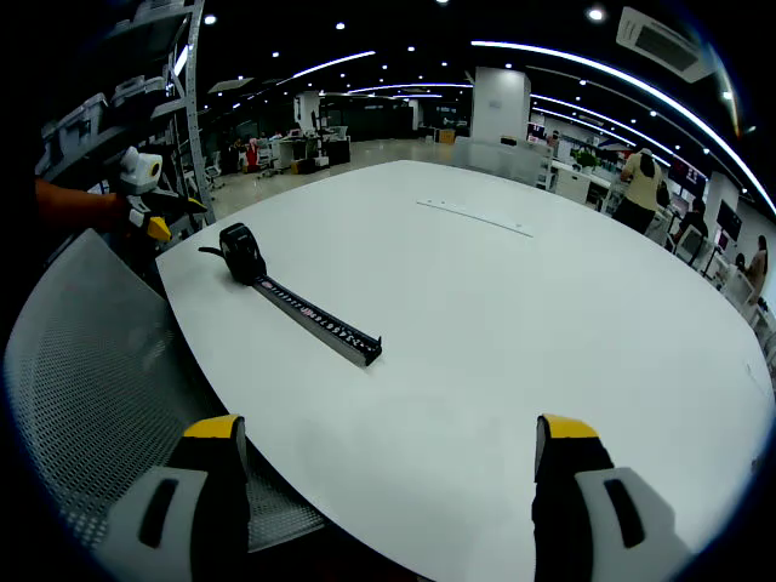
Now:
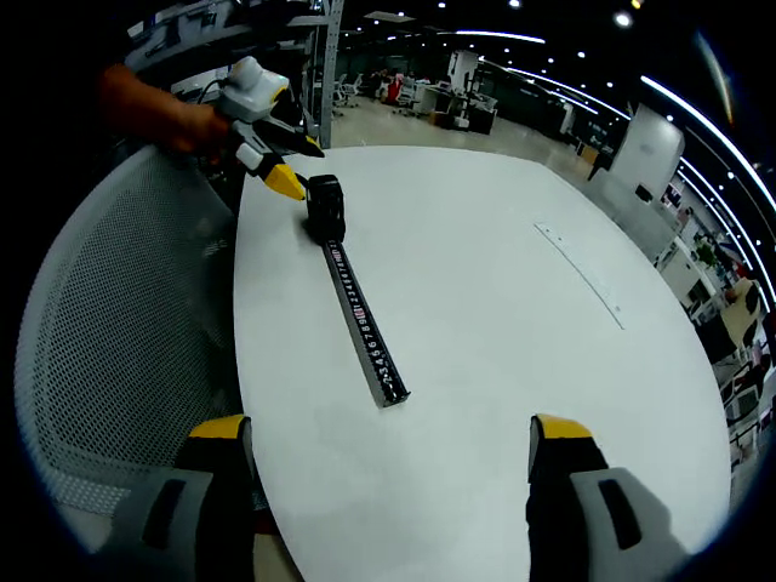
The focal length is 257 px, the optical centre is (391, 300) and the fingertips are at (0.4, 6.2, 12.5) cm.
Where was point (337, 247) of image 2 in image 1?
[265, 279]
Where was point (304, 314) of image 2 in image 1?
[262, 336]
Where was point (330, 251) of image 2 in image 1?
[260, 285]
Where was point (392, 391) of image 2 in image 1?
[366, 348]
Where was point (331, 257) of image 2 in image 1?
[263, 288]
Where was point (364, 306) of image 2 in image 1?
[308, 305]
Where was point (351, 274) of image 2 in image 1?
[285, 291]
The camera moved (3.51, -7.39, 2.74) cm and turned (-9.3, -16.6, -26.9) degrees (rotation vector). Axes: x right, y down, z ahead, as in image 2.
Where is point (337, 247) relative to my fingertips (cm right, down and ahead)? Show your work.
Match in image 1: (265, 279)
Lens distortion: too large to triangulate
Estimated depth ≈ 33.8 cm
Right of the camera ≈ -7.3 cm
Down from the camera ≈ -7.1 cm
Offset = (right, down, depth) - fingertips = (-7.3, -7.1, 33.8) - (0.4, 6.2, 12.5) = (-7.7, -13.3, 21.3) cm
Between the fingers? no
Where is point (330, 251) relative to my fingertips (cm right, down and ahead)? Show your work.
Match in image 1: (260, 285)
Lens distortion: too large to triangulate
Estimated depth ≈ 33.1 cm
Right of the camera ≈ -8.1 cm
Down from the camera ≈ -6.5 cm
Offset = (right, down, depth) - fingertips = (-8.1, -6.5, 33.1) - (0.4, 6.2, 12.5) = (-8.5, -12.7, 20.6) cm
Between the fingers? no
